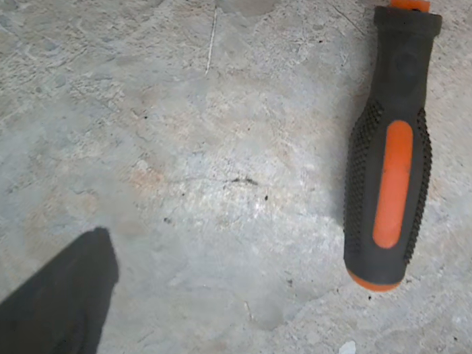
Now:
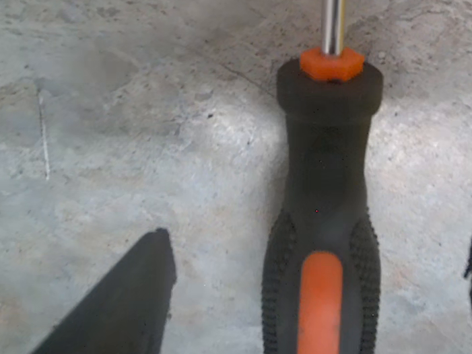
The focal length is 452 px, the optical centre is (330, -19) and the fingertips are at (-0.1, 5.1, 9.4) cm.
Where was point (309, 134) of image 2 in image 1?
[397, 45]
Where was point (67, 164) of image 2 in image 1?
[221, 63]
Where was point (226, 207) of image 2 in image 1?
[320, 112]
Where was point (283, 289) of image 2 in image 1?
[372, 146]
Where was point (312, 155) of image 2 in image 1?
[394, 63]
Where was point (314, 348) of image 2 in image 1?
[392, 188]
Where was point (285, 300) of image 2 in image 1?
[374, 153]
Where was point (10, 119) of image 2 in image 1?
[193, 25]
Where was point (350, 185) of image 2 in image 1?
[418, 86]
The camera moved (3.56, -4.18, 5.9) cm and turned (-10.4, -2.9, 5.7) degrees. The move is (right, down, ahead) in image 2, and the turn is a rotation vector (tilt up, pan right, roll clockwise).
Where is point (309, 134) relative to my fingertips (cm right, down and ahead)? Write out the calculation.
Match in image 1: (397, 45)
Lens distortion: small
Corrected for the turn = (397, 45) rotated by (10.4, 2.9, -5.7) degrees = (422, -45)
Parallax in y = -45 - 134 = -179 px
Pixels from centre = -45 - (-19) = -26 px
Depth = (focal length * move down - pixels from centre * move ahead) / parallax = (452 * (-4.18) - (-26) * 5.9) / (-179) = (-1889.36 - (-153.4)) / (-179) = -1735.96 / (-179) = 9.7 cm
Right of the camera ~ -0.5 cm
Down from the camera ~ 3.1 cm
Offset = (right, down, depth) - fingertips = (-0.5, 3.1, 9.7) - (-0.1, 5.1, 9.4) = (-0.4, -2.0, 0.3) cm
Is that point where the fingertips would close? maybe
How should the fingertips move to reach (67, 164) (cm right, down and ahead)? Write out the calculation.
Match in image 1: (221, 63)
Lens distortion: small
Corrected for the turn = (221, 63) rotated by (10.4, 2.9, -5.7) degrees = (251, -11)
Parallax in x = 251 - 67 = 184 px
Pixels from centre = 251 - 330 = -79 px
Depth = (focal length * move right - pixels from centre * move ahead) / parallax = (452 * 3.56 - (-79) * 5.9) / 184 = (1609.12 - (-466.1)) / 184 = 2075.22 / 184 = 11.3 cm
Right of the camera ~ -6.6 cm
Down from the camera ~ 4.3 cm
Offset = (right, down, depth) - fingertips = (-6.6, 4.3, 11.3) - (-0.1, 5.1, 9.4) = (-6.5, -0.8, 1.9) cm
Is that point where the fingertips would close? no
